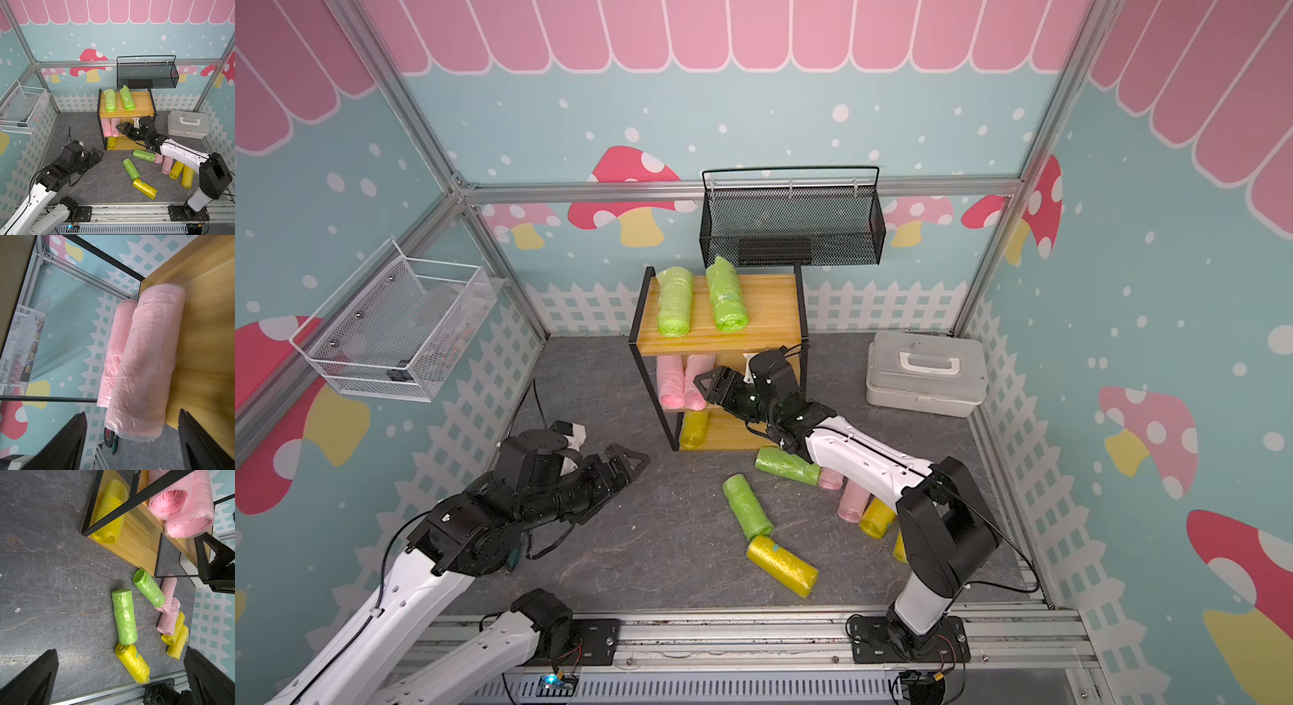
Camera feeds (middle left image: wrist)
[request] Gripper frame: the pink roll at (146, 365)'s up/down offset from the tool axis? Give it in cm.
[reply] Up 1.8 centimetres
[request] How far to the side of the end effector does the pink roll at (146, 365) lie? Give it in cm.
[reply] Right 1.5 centimetres
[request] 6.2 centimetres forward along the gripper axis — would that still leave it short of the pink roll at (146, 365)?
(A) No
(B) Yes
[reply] A
